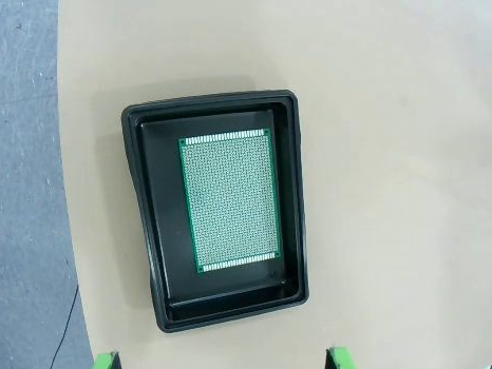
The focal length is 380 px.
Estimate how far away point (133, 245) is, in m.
0.322
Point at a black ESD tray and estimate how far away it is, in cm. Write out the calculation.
Position in the image: (192, 298)
Edge pixels: (207, 96), (237, 317)
Apparent size = sqrt((237 - 207)^2 + (317 - 96)^2) = 223 px
True size: about 18.9 cm
Depth = focal length * true size / apparent size = 380 * 18.9 / 223 = 32.2 cm
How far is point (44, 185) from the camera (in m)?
1.086
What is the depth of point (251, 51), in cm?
30.1
